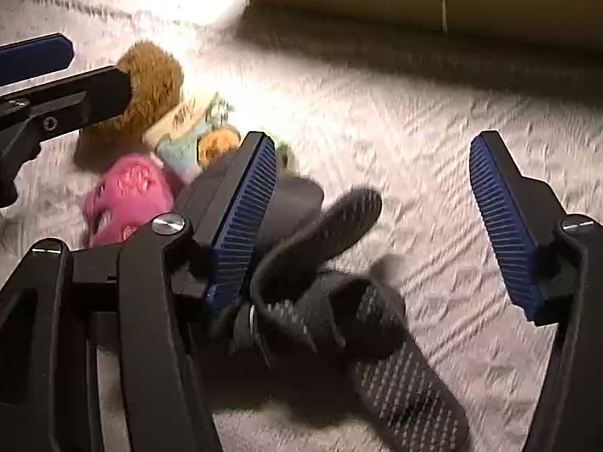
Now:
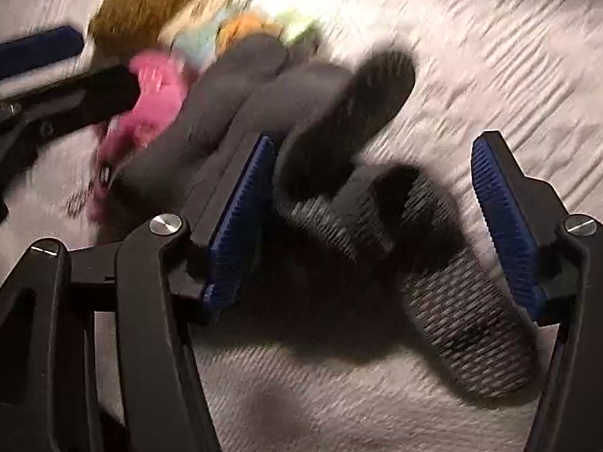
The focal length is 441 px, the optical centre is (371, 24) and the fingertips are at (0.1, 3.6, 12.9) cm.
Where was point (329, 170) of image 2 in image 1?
[295, 277]
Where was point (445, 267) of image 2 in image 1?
[390, 356]
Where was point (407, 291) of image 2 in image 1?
[357, 375]
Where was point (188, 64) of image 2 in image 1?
[172, 169]
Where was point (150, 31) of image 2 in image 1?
[135, 130]
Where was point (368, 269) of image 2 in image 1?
[325, 360]
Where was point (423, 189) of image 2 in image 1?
[373, 296]
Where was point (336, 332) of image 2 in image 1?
[298, 404]
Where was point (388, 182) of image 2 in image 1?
[343, 294]
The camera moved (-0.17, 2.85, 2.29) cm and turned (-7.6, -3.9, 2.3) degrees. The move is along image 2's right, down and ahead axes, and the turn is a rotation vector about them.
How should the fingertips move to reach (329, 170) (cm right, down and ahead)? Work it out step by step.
Same point in image 1: (295, 277)
Lens distortion: too large to triangulate
Depth ~ 12.1 cm
Right of the camera ~ -1.2 cm
Down from the camera ~ 4.2 cm
Offset = (right, down, depth) - fingertips = (-1.2, 4.2, 12.1) - (0.1, 3.6, 12.9) = (-1.3, 0.6, -0.8) cm
Between the fingers? yes
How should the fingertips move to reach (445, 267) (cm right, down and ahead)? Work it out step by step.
Same point in image 1: (390, 356)
Lens distortion: too large to triangulate
Depth ~ 11.1 cm
Right of the camera ~ 2.1 cm
Down from the camera ~ 6.9 cm
Offset = (right, down, depth) - fingertips = (2.1, 6.9, 11.1) - (0.1, 3.6, 12.9) = (2.0, 3.3, -1.8) cm
Between the fingers? no
